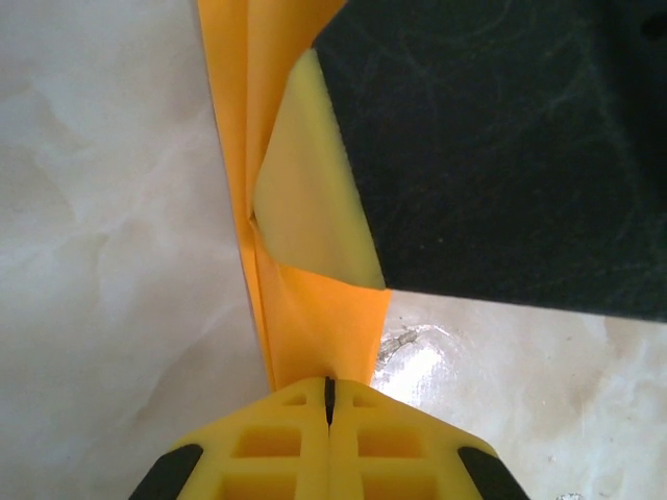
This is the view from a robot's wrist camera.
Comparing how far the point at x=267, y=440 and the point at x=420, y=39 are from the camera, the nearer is the point at x=420, y=39.
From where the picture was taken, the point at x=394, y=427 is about seventy-one millimetres away.
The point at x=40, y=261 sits eighty-two millimetres from the camera.
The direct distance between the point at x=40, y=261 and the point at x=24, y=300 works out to eight millimetres.
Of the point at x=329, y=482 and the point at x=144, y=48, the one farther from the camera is the point at x=144, y=48.
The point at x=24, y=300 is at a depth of eighty-one millimetres.
